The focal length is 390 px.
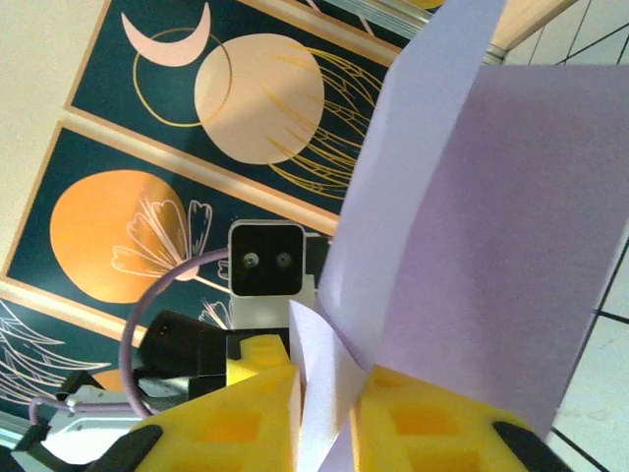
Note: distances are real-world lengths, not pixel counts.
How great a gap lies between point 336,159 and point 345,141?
0.04 m

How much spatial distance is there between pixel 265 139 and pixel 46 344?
0.58 m

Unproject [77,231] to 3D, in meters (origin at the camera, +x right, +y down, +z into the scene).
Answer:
(-0.451, -0.016, 0.732)

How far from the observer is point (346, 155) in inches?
30.46

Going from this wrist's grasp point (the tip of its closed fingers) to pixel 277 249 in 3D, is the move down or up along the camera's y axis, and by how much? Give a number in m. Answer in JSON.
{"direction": "up", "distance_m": 0.029}

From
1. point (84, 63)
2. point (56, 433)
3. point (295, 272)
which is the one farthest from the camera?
point (84, 63)

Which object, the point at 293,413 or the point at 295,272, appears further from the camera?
the point at 295,272

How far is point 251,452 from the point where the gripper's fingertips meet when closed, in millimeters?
37

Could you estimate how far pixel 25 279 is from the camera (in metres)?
0.73

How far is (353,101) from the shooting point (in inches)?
30.25

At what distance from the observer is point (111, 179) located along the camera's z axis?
2.401 feet

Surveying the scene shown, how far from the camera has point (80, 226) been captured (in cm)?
73.2

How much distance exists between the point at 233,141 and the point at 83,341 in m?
0.49

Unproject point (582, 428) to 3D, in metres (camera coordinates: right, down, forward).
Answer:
(0.198, 0.139, 0.283)

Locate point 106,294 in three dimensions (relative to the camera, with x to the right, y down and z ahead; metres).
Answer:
(-0.400, 0.105, 0.744)

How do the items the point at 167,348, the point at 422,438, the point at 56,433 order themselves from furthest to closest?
the point at 56,433
the point at 167,348
the point at 422,438

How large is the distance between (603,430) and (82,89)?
88.1 centimetres

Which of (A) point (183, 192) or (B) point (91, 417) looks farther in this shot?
(A) point (183, 192)

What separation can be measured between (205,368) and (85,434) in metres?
0.25

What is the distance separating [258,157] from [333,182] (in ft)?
0.51

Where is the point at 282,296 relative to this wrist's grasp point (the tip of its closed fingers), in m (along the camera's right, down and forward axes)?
(-0.020, -0.002, 0.130)

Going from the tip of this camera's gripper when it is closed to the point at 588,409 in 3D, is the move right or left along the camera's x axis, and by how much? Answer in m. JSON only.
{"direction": "right", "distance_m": 0.200}

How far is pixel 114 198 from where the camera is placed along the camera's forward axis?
2.409 feet

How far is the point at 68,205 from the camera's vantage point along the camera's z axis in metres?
0.73

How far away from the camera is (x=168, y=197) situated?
74.2cm

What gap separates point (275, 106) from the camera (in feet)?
2.49

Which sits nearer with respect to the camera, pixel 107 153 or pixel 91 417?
pixel 91 417
